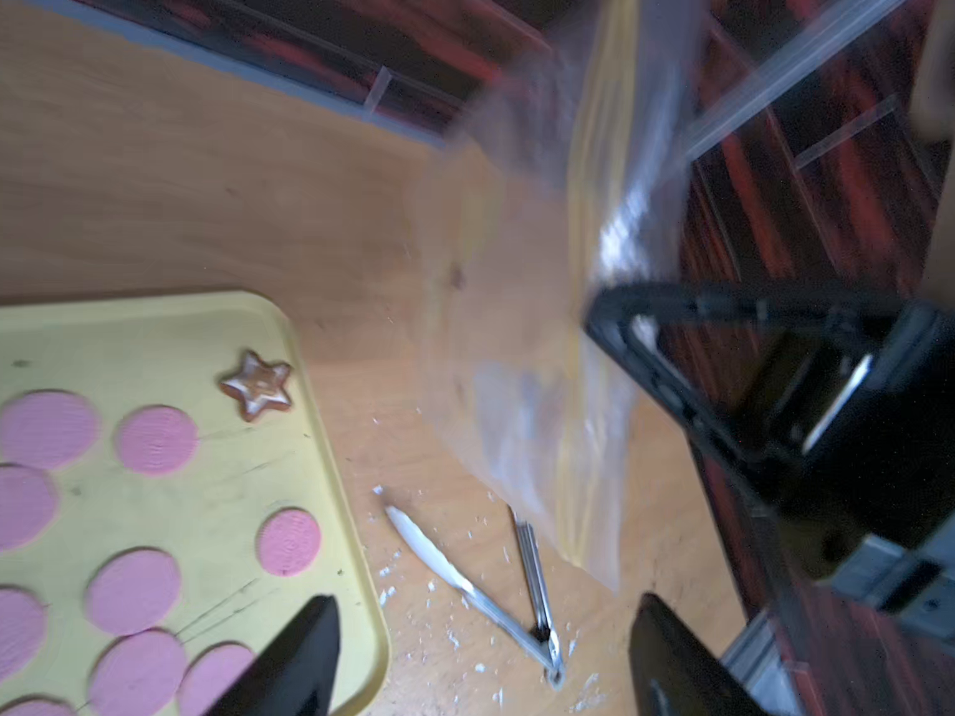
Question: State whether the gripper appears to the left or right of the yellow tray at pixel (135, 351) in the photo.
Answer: right

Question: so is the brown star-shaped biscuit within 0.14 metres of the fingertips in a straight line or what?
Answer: nope

